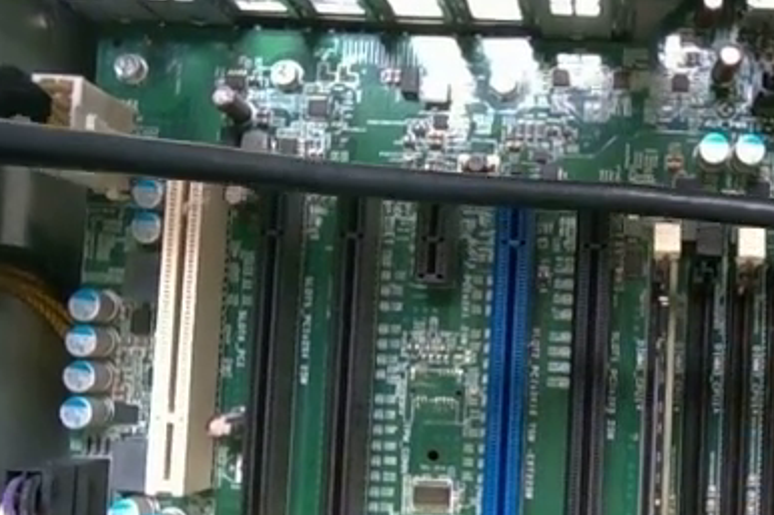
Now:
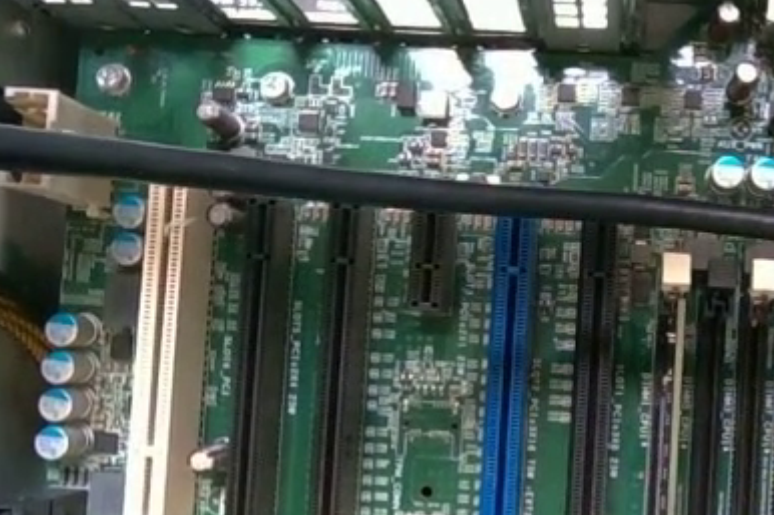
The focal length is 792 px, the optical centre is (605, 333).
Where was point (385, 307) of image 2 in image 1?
[393, 281]
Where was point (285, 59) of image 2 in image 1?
[295, 48]
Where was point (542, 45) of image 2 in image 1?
[538, 32]
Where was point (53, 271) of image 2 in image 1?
[75, 250]
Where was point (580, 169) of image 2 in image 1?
[575, 148]
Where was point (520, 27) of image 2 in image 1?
[517, 15]
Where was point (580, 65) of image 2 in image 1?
[574, 51]
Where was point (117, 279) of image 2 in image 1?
[136, 257]
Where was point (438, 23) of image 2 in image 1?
[440, 12]
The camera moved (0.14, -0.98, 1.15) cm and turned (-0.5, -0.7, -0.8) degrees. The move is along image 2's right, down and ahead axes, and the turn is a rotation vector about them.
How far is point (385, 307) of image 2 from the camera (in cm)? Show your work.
In image 1: (393, 281)
Lens distortion: small
Without the rotation = (393, 281) rotated by (0.5, 0.7, 0.8) degrees = (404, 271)
Shift in y = 271 - 307 = -36 px
Pixels from centre = 271 - 333 = -62 px
Depth = (focal length × move down - pixels from centre × move ahead) / shift = (792 × (-0.98) - (-62) × 1.15) / (-36) = (-776.16 - (-71.3)) / (-36) = -704.86 / (-36) = 19.6 cm
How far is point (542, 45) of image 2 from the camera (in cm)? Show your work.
In image 1: (538, 32)
Lens distortion: small
Without the rotation = (538, 32) rotated by (0.5, 0.7, 0.8) degrees = (552, 24)
Shift in y = 24 - 45 = -21 px
Pixels from centre = 24 - 333 = -309 px
Depth = (focal length × move down - pixels from centre × move ahead) / shift = (792 × (-0.98) - (-309) × 1.15) / (-21) = (-776.16 - (-355.35)) / (-21) = -420.81 / (-21) = 20.0 cm
